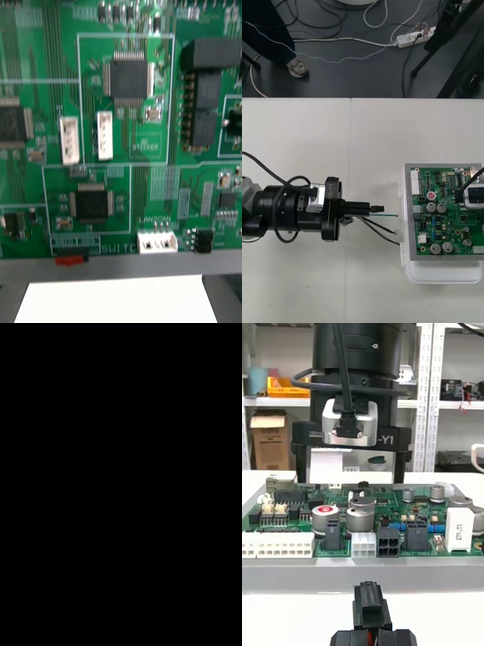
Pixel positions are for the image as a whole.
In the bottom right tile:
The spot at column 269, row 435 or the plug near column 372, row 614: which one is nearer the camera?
the plug near column 372, row 614
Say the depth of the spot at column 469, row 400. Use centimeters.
244.0cm
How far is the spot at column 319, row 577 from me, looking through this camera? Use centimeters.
18.5cm
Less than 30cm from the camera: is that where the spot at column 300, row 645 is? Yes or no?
yes
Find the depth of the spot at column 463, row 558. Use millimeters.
190mm
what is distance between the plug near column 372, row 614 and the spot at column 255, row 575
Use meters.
0.099m
